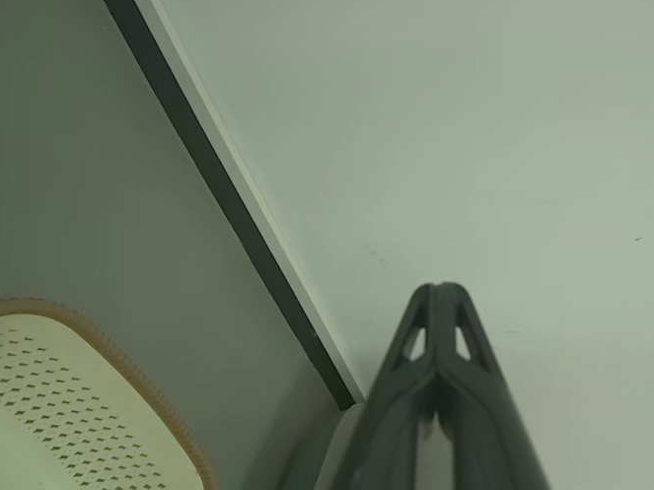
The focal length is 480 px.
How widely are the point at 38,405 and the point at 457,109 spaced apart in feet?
1.67

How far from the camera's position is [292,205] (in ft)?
2.30

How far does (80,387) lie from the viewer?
0.41 meters

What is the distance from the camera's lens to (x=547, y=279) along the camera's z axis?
25.66 inches

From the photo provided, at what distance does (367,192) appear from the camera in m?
0.66

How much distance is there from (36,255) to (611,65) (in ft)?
2.10

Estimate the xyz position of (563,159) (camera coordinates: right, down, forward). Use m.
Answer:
(0.297, -0.112, 0.565)

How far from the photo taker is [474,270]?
0.68 m

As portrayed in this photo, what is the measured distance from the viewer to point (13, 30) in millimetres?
558

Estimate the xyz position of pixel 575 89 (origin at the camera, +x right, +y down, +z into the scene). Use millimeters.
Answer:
(288, -186, 523)

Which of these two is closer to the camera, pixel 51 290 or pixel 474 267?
pixel 51 290

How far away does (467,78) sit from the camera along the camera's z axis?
55.4cm

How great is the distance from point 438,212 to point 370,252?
12.1cm

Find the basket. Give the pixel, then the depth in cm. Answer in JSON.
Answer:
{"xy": [17, 458], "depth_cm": 46.2}

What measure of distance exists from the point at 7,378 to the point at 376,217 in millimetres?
435

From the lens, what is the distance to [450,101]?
572 millimetres
